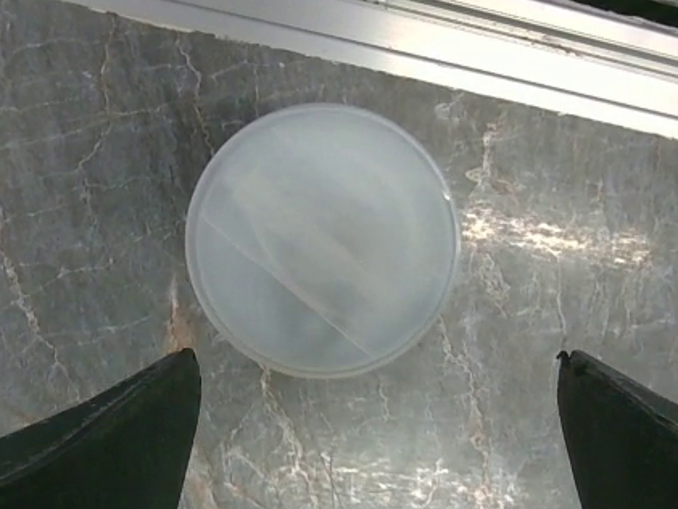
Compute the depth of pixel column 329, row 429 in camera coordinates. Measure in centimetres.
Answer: 23.4 cm.
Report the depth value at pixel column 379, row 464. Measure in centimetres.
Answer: 23.8 cm.
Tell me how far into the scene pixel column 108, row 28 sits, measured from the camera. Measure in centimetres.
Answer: 21.4 cm.
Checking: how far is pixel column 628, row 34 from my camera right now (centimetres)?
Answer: 27.1 cm.
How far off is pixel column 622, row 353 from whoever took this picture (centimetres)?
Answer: 23.8 cm.
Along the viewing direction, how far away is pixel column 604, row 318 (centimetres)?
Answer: 23.6 cm.
